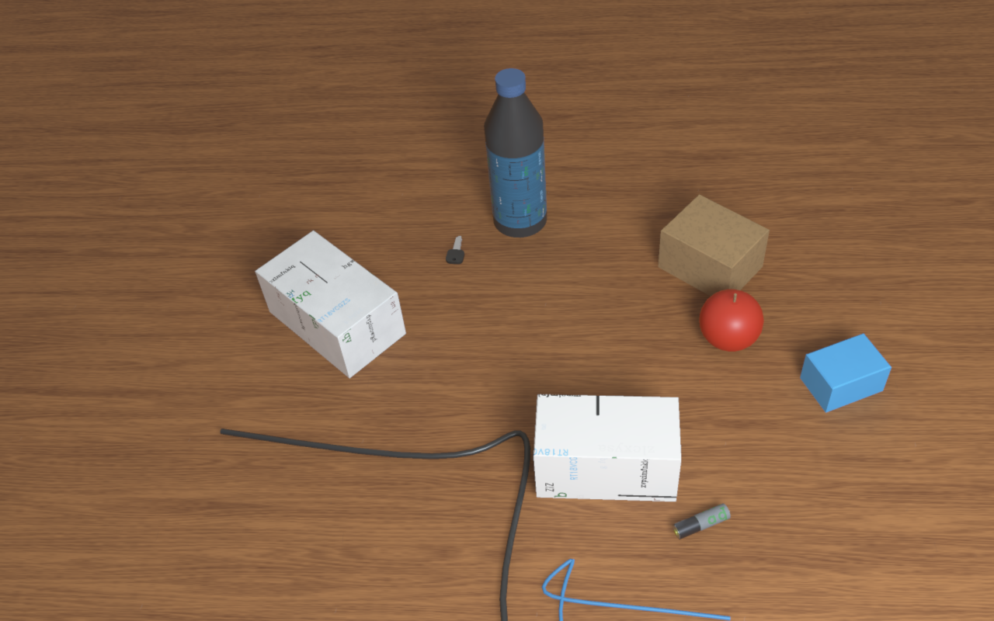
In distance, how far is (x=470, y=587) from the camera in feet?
2.930

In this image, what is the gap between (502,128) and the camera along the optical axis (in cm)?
105.2

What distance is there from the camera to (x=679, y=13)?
141.6 centimetres

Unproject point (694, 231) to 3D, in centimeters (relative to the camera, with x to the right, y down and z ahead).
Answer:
(20.3, -8.1, 106.9)

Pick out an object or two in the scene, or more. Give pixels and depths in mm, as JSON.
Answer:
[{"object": "key", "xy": [456, 253], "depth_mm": 1146}, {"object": "box", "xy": [331, 303], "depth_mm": 1027}]

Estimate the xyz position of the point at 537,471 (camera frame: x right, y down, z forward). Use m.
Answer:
(0.036, 0.141, 0.911)

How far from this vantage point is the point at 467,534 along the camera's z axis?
92.6 centimetres

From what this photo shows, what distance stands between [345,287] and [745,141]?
0.521 metres

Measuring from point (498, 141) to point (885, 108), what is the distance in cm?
51.6

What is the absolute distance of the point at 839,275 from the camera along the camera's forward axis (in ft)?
3.584

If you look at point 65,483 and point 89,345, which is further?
point 89,345

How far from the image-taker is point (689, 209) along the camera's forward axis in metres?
1.091

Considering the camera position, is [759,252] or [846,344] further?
[759,252]

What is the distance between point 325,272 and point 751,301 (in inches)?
16.69

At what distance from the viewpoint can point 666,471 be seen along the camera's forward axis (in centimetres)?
89.5

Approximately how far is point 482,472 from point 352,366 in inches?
7.00

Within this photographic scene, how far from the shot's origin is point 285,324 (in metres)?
1.097

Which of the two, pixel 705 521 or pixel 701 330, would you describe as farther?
pixel 701 330
